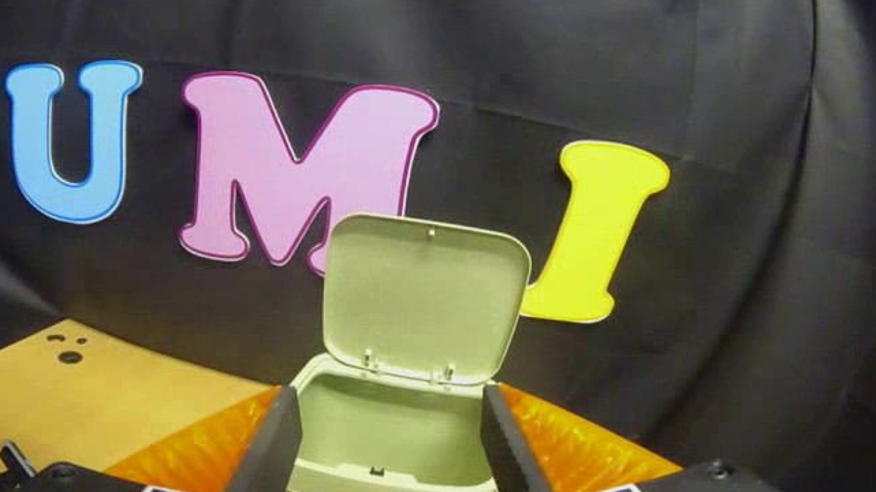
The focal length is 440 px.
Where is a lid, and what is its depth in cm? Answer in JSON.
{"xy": [424, 279], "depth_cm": 40.3}
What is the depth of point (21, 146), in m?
0.543
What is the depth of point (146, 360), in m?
0.736
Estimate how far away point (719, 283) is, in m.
0.553
